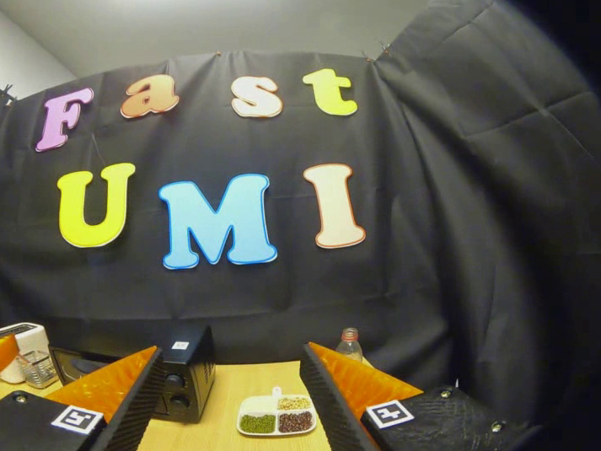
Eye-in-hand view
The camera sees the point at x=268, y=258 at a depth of 79 cm.
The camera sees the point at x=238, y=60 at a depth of 103 cm.
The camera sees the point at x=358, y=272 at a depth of 83 cm.
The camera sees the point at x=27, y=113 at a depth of 68 cm.
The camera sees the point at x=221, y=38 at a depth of 179 cm.
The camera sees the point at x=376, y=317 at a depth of 80 cm.
